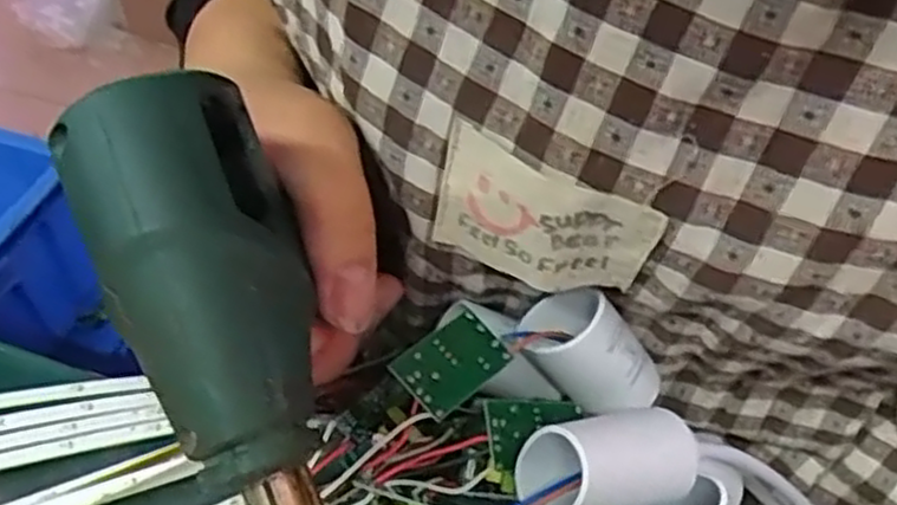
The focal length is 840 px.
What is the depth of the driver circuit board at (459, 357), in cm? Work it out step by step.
Edges: (413, 396), (496, 333)
True size ≈ 2.9 cm
Apparent size = √((496 - 413)² + (396 - 333)²) = 104 px
Distance from the camera = focal length · true size / apparent size = 840 · 2.9 / 104 = 23.4 cm
